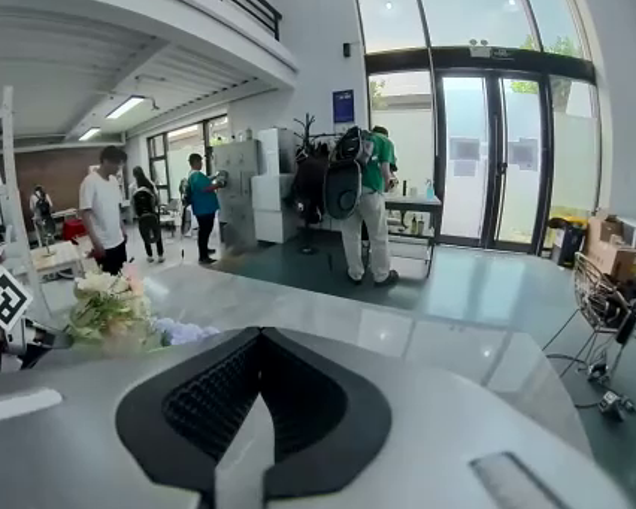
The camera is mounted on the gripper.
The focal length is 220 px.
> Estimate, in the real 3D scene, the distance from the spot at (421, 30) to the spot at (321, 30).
1.4 m.
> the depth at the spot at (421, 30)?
2.2 m.
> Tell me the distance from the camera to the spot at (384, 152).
1.7 m.
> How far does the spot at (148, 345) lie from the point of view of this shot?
0.3 m.
